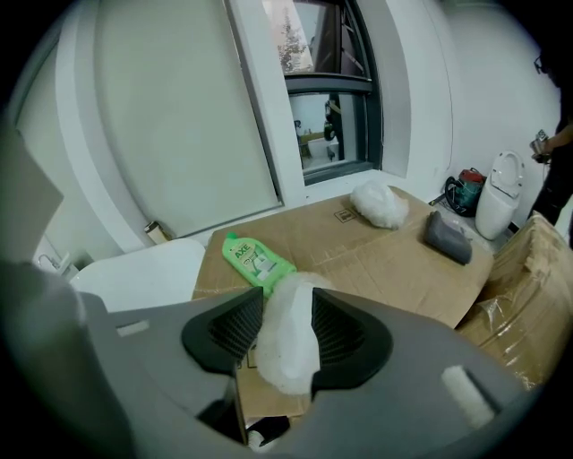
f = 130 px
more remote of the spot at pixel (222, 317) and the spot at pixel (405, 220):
the spot at pixel (405, 220)
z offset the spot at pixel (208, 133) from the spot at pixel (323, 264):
23.0cm
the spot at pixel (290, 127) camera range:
44.3cm
